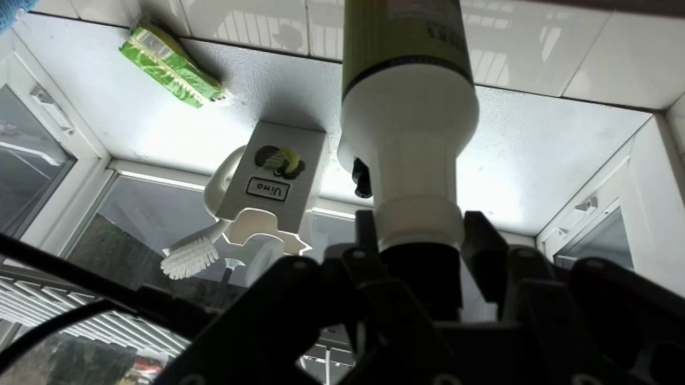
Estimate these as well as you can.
Query: What is the depth value of the white box @ (268, 176), in cm? Leave out the unit.
Result: 54.3
Query: What depth would a depth sensor at the camera report for the bottle @ (409, 117), in cm? Leave out the unit.
Result: 16.3
Query: How far apart, point to point, are the white box @ (268, 176) and the bottle @ (409, 117), in cm? Leave out the unit.
Result: 40.3
Query: I need to know: is the point at (358, 203) nearer the camera than the point at (666, 168) is?
Result: No.
Query: Estimate the camera's range to the point at (624, 42). Answer in cm. Leave out the unit.
Result: 39.7
Query: If you measured from the camera, would the point at (386, 344) or the point at (419, 57) be closer?
Result: point at (386, 344)
